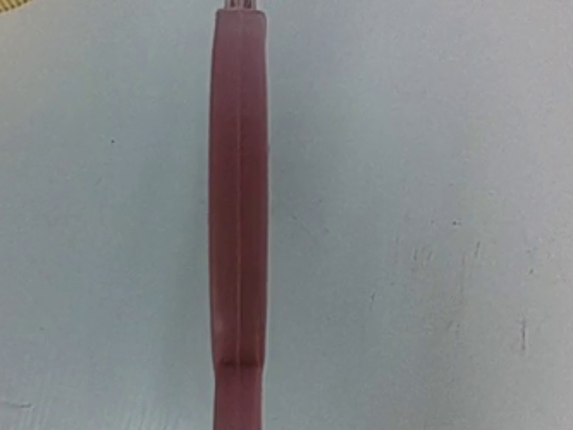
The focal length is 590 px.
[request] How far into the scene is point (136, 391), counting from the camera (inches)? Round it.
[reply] 12in
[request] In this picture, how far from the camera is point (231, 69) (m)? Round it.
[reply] 0.11m
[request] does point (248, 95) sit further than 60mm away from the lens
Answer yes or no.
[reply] yes
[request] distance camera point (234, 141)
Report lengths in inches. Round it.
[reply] 4in
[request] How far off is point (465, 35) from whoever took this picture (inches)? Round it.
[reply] 15in
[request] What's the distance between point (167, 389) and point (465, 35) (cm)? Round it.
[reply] 30cm
